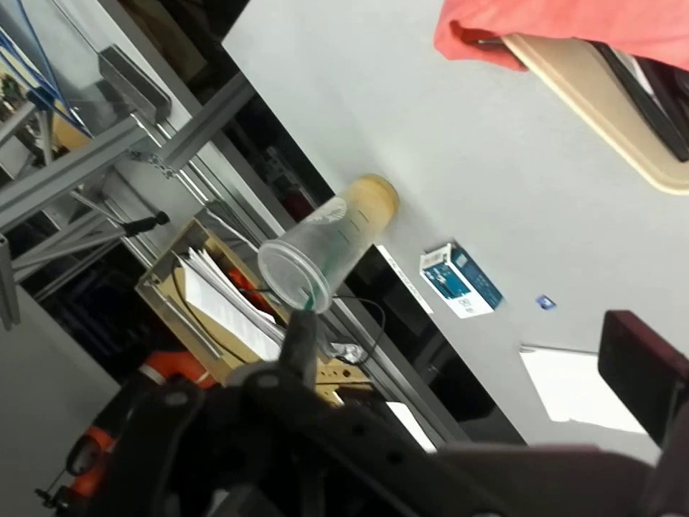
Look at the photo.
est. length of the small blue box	110 millimetres
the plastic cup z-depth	588 millimetres
